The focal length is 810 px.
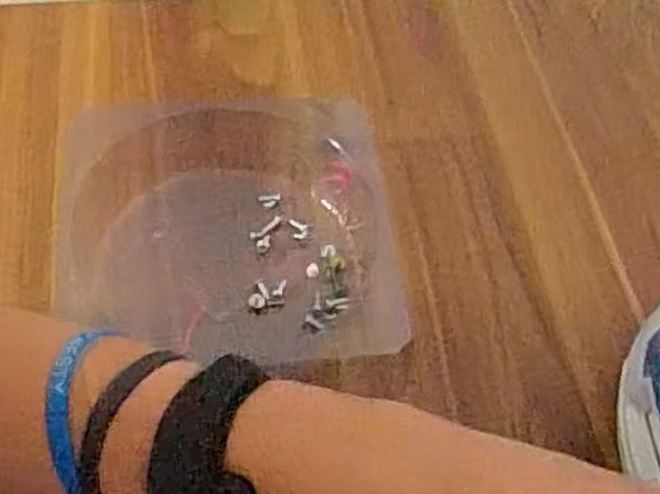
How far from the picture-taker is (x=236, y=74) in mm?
530

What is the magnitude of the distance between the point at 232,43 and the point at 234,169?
11.5cm

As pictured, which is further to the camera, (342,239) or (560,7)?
(560,7)

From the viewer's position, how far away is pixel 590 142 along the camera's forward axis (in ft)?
1.784

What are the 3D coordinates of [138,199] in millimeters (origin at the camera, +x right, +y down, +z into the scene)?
(-109, -27, 453)

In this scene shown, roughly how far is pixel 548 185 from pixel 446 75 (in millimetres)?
100

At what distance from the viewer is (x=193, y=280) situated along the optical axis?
428 mm

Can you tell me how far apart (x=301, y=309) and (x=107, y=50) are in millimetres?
228

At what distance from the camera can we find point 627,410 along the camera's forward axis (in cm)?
36.1

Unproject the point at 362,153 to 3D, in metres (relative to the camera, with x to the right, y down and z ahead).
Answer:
(0.019, -0.055, 0.479)

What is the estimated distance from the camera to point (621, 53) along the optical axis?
574mm

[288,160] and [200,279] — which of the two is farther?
[288,160]

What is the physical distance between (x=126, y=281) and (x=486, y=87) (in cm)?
27.2

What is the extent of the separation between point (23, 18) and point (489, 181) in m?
0.323

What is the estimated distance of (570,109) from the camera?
0.548m

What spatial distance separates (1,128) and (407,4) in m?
0.285

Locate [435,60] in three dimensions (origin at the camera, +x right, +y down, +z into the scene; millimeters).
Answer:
(71, -125, 544)

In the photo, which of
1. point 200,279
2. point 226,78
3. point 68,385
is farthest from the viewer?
point 226,78

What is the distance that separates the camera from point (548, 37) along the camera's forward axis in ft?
1.853

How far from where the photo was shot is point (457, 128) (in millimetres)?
519

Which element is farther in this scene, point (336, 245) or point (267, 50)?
point (267, 50)

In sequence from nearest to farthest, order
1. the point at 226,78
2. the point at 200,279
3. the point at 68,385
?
the point at 68,385 → the point at 200,279 → the point at 226,78

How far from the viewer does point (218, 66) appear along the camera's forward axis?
0.531 metres
